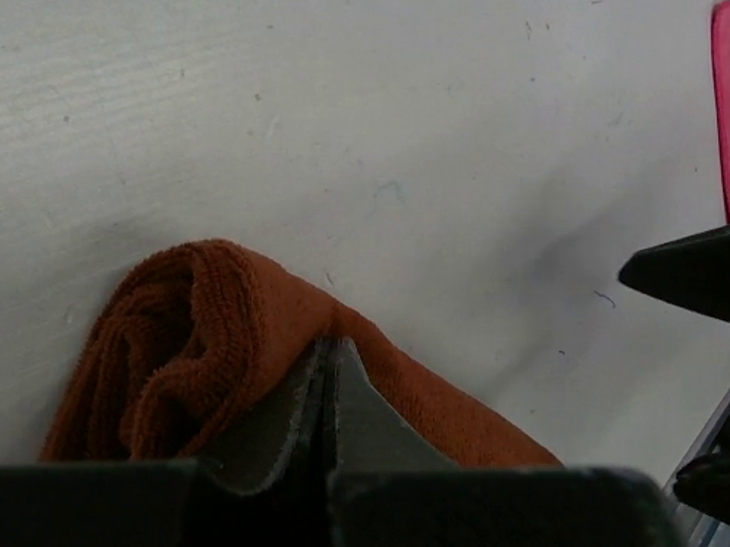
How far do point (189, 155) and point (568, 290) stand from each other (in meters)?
0.19

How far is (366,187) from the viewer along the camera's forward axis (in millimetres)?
183

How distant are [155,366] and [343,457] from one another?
6.2 centimetres

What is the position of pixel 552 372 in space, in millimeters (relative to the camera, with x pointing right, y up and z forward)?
(84, -44, 257)

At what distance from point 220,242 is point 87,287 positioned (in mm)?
38

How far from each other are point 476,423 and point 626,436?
0.18m

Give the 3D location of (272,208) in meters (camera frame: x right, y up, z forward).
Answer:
(-0.026, 0.019, 0.162)

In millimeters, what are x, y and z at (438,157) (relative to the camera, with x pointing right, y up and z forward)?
(26, 42, 204)

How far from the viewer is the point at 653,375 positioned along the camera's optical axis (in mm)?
324

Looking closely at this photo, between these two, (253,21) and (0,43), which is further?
(253,21)

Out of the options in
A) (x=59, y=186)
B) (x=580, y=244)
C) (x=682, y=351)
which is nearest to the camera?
(x=59, y=186)

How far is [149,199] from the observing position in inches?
5.49

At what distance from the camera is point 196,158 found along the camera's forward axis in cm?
14.7

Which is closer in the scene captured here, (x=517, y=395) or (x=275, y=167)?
(x=275, y=167)

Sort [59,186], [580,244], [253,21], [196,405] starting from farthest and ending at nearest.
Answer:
[580,244]
[253,21]
[59,186]
[196,405]

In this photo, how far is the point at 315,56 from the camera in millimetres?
168

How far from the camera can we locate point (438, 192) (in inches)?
8.07

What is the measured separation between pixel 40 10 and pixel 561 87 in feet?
0.69

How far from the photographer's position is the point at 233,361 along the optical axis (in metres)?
0.10

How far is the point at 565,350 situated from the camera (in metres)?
0.26

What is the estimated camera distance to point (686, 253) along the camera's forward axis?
0.611 ft

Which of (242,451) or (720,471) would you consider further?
(720,471)

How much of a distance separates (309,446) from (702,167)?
1.213 feet
